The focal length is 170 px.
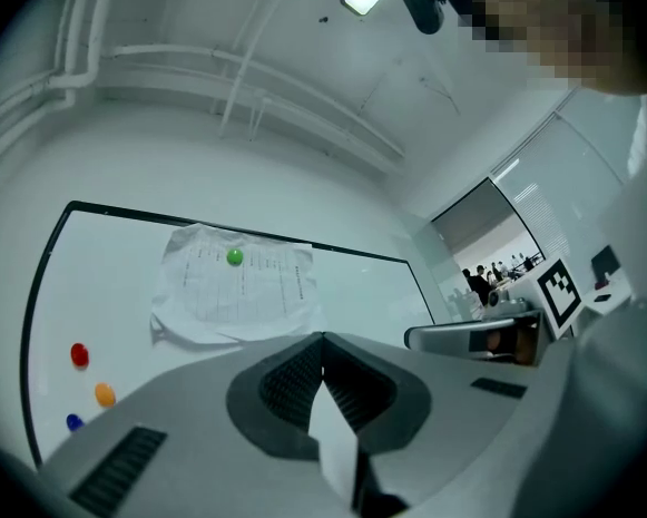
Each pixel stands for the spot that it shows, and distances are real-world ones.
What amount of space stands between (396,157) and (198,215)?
102.29 inches

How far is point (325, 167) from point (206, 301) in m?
1.795

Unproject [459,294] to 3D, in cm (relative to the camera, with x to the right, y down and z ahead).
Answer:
(123.7, 34.0, 129.3)

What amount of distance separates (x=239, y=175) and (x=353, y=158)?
1704mm

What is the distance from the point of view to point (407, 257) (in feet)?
5.066

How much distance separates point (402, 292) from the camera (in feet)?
2.062

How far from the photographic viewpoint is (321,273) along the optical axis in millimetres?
414

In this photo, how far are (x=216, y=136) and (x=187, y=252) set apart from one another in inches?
52.96

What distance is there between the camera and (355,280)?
482mm

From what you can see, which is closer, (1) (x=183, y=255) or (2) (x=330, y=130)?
(1) (x=183, y=255)

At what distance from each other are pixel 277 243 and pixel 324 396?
0.324 metres

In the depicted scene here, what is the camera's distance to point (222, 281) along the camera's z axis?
0.261m

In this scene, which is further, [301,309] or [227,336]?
[301,309]

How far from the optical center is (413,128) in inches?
70.90

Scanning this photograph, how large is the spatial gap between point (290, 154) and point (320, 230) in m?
0.942

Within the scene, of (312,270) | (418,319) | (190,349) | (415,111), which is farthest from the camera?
(415,111)

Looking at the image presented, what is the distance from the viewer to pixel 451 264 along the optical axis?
60.92 inches

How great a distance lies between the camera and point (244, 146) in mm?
1102

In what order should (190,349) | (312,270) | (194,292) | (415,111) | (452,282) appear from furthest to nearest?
(415,111), (452,282), (312,270), (194,292), (190,349)

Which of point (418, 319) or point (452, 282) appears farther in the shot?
point (452, 282)

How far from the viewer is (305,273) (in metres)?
0.382

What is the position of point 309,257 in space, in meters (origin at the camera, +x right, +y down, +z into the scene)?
(-0.035, -0.003, 0.406)

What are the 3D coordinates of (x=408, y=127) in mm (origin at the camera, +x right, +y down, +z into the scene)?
(1177, -1782, 1784)
